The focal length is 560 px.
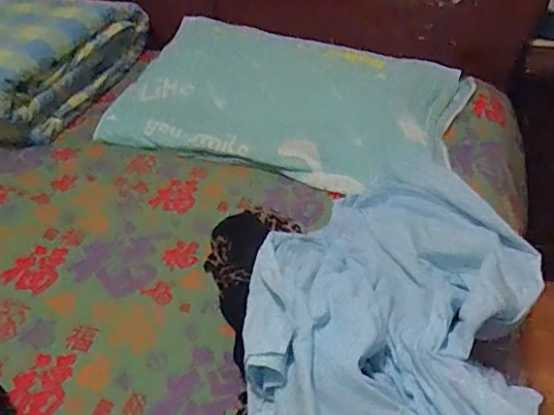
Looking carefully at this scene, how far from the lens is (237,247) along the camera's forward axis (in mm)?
974

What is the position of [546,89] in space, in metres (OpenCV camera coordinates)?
(0.642, -0.281, 1.332)

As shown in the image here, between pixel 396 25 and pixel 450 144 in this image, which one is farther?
pixel 396 25

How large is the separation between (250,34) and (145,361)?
88.0 cm

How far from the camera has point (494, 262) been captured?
29.57 inches

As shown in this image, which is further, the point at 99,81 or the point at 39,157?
the point at 99,81

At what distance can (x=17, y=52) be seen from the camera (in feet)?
3.727

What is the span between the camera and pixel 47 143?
125.2 centimetres

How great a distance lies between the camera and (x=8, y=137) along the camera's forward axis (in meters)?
1.165

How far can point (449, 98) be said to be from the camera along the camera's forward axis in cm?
124.9

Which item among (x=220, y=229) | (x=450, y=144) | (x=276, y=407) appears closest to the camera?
(x=276, y=407)

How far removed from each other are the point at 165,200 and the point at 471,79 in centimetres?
77.0

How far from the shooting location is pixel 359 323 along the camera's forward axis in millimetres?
679

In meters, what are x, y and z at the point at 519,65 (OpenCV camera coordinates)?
(0.571, -0.335, 1.317)

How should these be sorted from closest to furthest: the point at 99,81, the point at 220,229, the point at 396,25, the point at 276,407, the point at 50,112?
the point at 276,407 → the point at 220,229 → the point at 50,112 → the point at 99,81 → the point at 396,25

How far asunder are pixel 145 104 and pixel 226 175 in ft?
0.974

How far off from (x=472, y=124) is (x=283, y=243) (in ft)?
1.947

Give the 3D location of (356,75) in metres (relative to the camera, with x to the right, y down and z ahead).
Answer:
(0.174, -0.289, 1.222)

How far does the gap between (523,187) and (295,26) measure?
2.818 feet

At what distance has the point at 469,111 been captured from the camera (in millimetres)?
1229

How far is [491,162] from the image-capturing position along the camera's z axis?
114.0cm

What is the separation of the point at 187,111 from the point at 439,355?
31.44 inches

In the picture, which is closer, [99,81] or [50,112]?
[50,112]
